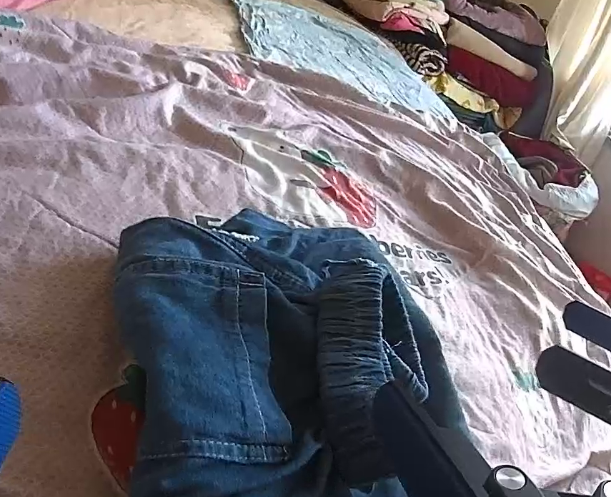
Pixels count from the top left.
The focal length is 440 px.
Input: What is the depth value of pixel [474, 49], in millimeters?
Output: 1624 mm.
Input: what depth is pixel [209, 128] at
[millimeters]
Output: 394 mm.
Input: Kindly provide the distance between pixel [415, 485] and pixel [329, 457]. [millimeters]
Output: 85 mm.
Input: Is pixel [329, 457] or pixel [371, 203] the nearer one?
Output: Pixel [329, 457].
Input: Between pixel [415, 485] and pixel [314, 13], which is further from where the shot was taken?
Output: Pixel [314, 13].
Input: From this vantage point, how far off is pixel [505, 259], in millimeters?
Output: 459 mm.
